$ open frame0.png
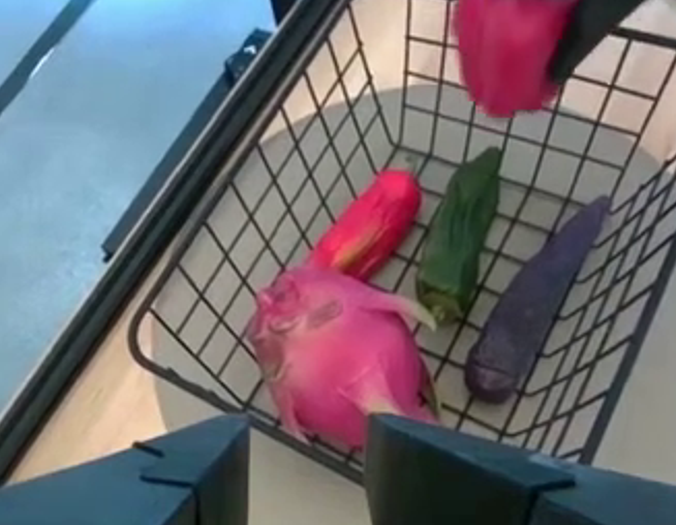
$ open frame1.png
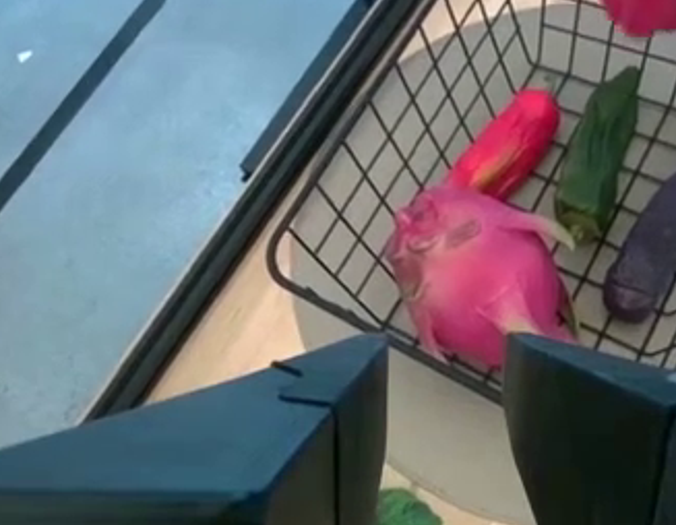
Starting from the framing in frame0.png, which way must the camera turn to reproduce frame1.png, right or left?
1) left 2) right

1

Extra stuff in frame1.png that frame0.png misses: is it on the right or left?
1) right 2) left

2

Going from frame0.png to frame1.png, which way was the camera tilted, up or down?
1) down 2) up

1

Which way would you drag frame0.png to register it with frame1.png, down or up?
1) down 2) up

2

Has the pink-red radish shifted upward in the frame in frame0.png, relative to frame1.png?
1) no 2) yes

1

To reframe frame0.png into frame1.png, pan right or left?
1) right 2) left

2

